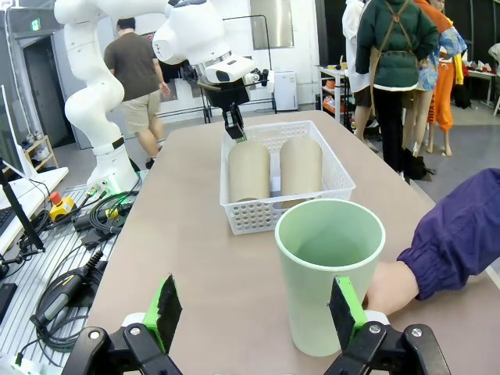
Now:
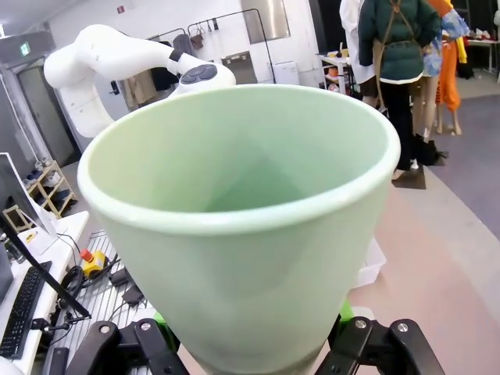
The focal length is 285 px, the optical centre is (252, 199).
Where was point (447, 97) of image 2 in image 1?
[440, 117]
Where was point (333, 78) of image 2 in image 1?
[329, 89]
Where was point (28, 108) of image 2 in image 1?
[29, 84]
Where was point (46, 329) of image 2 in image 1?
[0, 263]
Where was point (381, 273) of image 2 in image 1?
hidden
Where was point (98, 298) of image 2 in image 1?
[58, 241]
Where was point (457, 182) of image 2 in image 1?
[443, 197]
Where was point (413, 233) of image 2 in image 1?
[390, 186]
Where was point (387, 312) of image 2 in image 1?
hidden
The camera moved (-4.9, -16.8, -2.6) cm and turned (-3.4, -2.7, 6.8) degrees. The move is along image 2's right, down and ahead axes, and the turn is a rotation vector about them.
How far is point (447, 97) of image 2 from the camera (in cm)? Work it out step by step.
In image 1: (440, 117)
Lens distortion: too large to triangulate
Estimated depth ≈ 213.1 cm
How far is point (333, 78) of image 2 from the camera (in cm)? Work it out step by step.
In image 1: (329, 89)
Lens distortion: too large to triangulate
Estimated depth ≈ 281.1 cm
